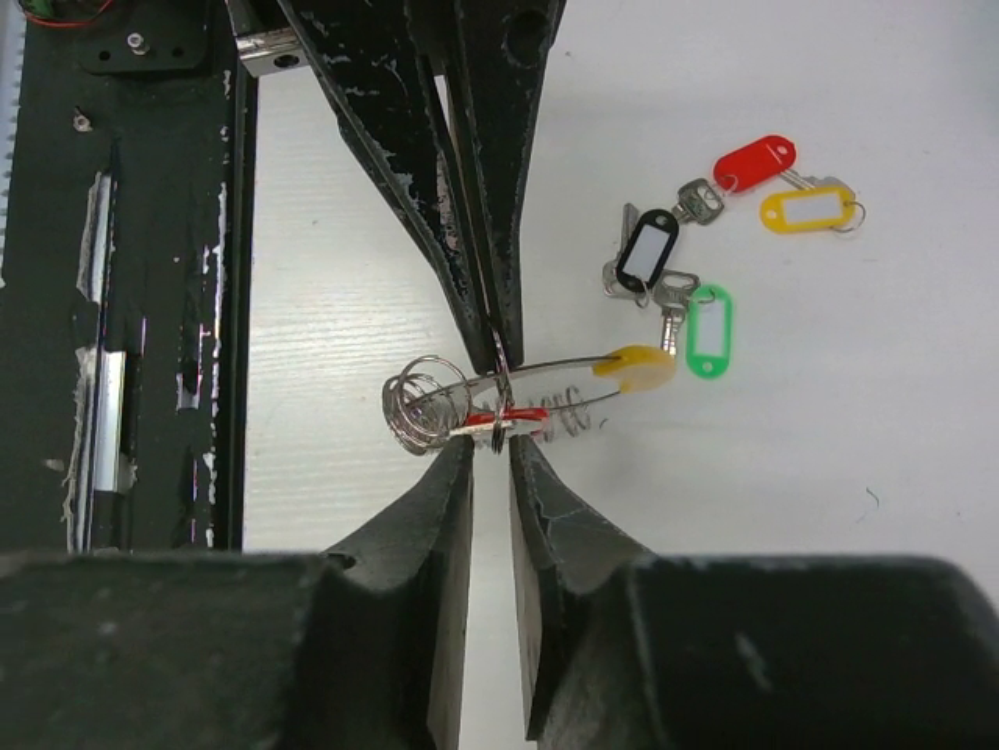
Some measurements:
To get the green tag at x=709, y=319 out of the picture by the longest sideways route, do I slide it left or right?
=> left
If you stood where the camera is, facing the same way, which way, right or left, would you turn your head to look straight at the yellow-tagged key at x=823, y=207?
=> right
